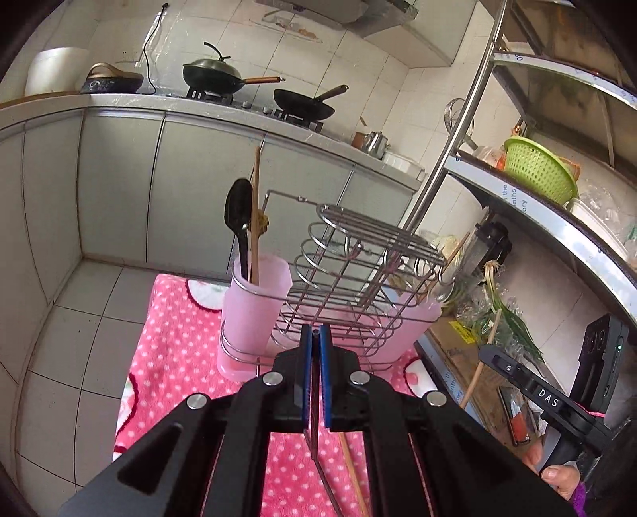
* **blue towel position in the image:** Can't see any blue towel
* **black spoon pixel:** (237,215)
